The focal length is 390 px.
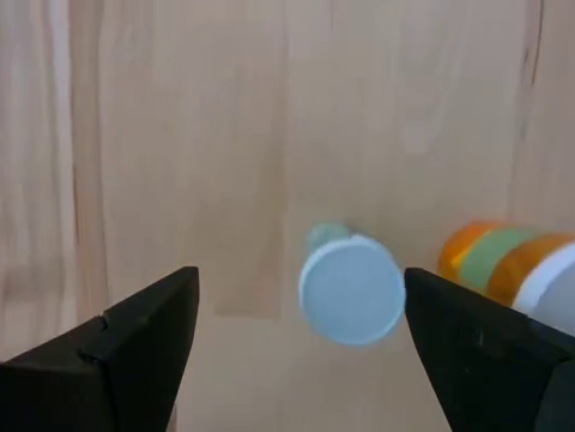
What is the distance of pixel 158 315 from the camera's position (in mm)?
75

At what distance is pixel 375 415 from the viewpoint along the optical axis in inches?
6.65

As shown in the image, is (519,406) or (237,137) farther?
(237,137)

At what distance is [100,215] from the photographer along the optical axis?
0.162 metres

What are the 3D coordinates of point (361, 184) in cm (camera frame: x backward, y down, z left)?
(-16.1, -1.3, -3.0)

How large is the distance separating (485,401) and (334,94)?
0.396 feet

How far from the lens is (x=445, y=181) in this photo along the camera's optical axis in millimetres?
161

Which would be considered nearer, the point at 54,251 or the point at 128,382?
the point at 128,382

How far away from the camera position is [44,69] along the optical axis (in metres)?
0.157

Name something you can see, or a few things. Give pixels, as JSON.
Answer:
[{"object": "clear-bluish medicine bottle", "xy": [350, 289]}, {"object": "orange bottle", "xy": [491, 259]}]

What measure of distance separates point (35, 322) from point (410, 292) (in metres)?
0.159

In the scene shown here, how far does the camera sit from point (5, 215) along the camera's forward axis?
0.531ft

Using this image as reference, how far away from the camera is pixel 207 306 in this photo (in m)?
0.165

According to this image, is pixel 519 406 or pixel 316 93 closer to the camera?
pixel 519 406

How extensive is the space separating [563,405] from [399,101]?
0.411ft

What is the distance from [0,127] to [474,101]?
19.8 centimetres

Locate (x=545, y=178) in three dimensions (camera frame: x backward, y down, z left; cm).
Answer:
(-16.1, -1.5, -10.5)

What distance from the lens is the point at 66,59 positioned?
157mm
